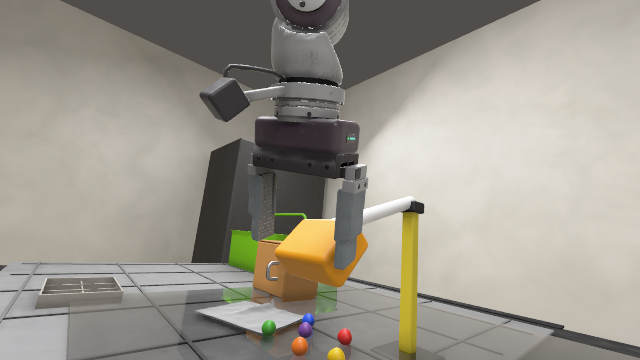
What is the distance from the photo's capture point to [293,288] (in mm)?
740

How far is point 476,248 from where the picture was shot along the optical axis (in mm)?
1823

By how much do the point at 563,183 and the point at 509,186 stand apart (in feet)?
0.855

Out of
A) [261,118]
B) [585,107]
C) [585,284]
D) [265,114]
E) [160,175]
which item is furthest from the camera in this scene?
[265,114]

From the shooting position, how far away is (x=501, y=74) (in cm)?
192.7

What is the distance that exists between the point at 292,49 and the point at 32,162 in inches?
109.01

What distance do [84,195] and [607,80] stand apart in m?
3.602

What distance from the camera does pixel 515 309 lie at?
5.270ft

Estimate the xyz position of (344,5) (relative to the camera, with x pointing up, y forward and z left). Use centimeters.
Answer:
(14.1, 22.2, -2.0)

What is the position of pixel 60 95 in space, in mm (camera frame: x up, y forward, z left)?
(666, 2166, 2045)

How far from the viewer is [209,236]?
7.931ft

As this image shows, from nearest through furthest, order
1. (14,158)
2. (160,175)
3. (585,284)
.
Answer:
(585,284)
(14,158)
(160,175)

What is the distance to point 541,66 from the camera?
5.764 ft

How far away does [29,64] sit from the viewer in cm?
206.7

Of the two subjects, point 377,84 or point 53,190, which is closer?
point 53,190

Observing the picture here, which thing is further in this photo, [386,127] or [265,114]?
[265,114]

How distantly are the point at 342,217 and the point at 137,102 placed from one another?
9.586 feet

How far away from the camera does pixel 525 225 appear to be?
1652 mm

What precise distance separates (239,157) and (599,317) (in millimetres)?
2434

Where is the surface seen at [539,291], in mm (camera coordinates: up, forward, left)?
(-626, 1543, -1232)

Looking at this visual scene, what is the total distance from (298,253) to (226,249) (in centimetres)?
204.3

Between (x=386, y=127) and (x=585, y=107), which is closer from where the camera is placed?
(x=585, y=107)

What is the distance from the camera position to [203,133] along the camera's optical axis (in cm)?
288.3
